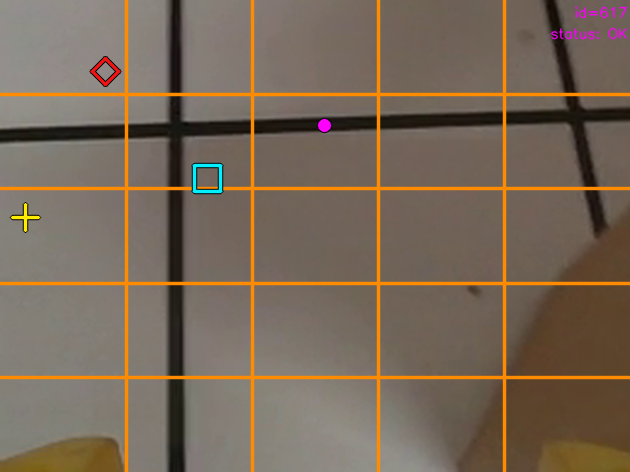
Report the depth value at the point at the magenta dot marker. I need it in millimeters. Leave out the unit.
236
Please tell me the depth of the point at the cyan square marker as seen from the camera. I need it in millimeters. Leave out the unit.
229
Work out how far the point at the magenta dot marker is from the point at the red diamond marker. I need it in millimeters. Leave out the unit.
56
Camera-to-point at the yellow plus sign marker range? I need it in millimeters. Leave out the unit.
223
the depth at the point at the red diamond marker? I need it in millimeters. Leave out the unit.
238
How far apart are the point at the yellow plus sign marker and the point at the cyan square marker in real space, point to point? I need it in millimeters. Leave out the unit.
43
